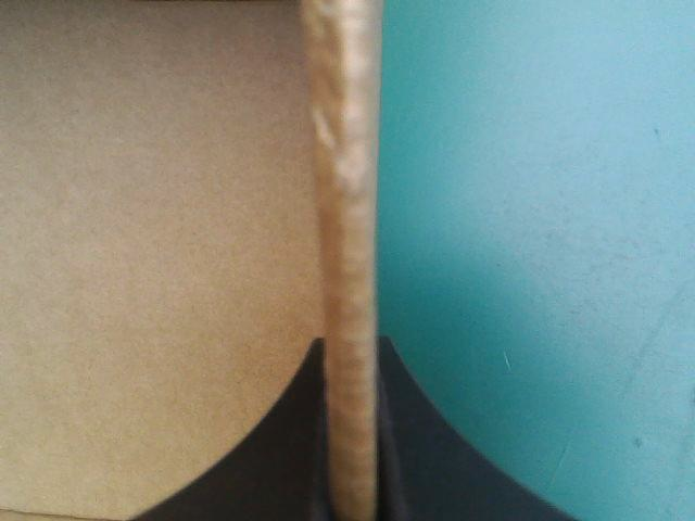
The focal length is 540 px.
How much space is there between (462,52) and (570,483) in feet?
0.882

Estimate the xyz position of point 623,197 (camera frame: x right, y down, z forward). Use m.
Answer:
(0.159, -0.022, 0.309)

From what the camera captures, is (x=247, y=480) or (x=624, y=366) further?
(x=624, y=366)

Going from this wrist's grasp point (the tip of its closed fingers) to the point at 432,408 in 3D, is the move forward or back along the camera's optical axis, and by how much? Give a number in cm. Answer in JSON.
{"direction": "back", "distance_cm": 3.5}

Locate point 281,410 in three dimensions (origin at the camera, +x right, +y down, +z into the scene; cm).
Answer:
(-1.0, 2.8, 8.7)

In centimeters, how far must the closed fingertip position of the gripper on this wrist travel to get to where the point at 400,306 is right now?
22.4

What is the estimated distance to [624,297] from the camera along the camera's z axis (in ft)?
0.981

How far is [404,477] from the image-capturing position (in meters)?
0.069

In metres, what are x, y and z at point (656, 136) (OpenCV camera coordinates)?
(0.177, -0.057, 0.309)

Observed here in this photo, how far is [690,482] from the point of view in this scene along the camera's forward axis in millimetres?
272

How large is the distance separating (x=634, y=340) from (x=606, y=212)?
0.238 feet

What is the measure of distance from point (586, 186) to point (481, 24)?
0.130 metres

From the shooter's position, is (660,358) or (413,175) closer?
(660,358)

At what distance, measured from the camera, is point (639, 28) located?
323 mm

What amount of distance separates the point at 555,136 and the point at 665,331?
126 mm

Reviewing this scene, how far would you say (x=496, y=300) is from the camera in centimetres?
32.3

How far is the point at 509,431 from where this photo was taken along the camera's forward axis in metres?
0.307

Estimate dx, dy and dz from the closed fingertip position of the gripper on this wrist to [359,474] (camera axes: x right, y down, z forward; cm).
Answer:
(0.1, 0.2, -4.6)

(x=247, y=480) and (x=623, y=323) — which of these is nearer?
(x=247, y=480)

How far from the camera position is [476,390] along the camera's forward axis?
0.318 metres

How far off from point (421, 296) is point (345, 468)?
0.267m

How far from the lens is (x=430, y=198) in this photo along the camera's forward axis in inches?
13.78

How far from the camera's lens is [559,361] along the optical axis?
30.4 centimetres

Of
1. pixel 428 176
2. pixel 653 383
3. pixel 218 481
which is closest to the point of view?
pixel 218 481

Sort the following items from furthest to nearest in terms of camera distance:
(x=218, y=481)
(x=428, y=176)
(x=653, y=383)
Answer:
(x=428, y=176), (x=653, y=383), (x=218, y=481)

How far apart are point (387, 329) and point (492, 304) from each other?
0.068 meters

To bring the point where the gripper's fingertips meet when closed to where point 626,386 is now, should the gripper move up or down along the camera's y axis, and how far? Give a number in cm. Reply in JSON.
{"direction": "down", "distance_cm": 4.9}
